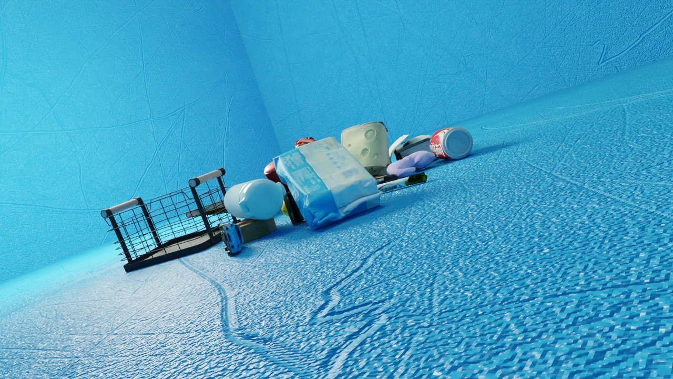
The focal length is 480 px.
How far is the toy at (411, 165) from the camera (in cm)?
97.9
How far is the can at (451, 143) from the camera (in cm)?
99.2
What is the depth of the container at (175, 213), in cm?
98.4
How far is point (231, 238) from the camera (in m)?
0.73
